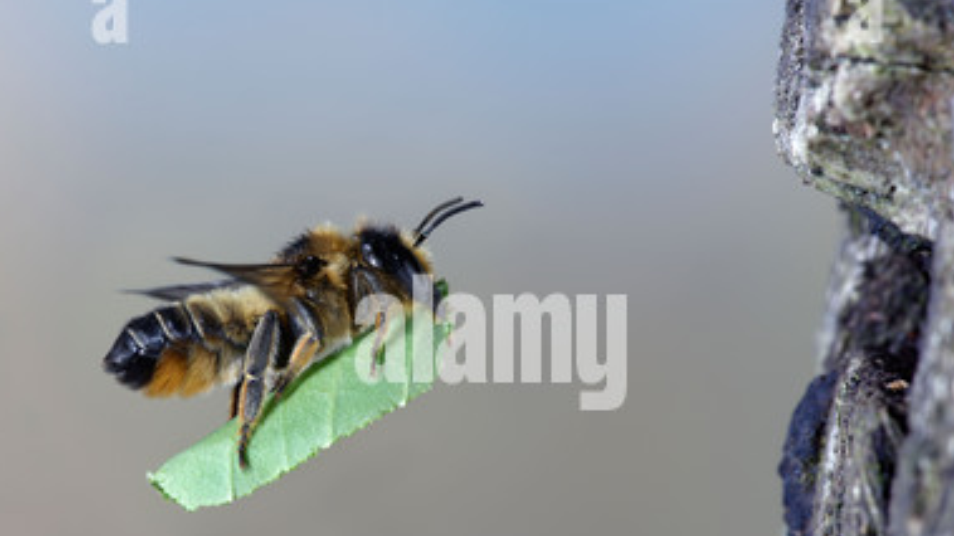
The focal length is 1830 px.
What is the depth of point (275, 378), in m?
0.07
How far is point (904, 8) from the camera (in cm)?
5.2
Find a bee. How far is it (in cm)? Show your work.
Pixel: (275, 313)
Opposite edges: (119, 378), (477, 202)
Apparent size = sqrt((477 - 119)^2 + (378 - 202)^2) = 399 px
Physical size ≈ 1.5 cm
Distance = focal length * physical size / apparent size = 1830 * 1.5 / 399 = 6.9 cm
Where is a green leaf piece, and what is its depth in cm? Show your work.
Pixel: (308, 416)
Opposite edges: (167, 496), (449, 330)
Apparent size = sqrt((449 - 167)^2 + (496 - 330)^2) = 327 px
Physical size ≈ 1.2 cm
Distance = focal length * physical size / apparent size = 1830 * 1.2 / 327 = 6.7 cm
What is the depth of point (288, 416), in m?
0.07
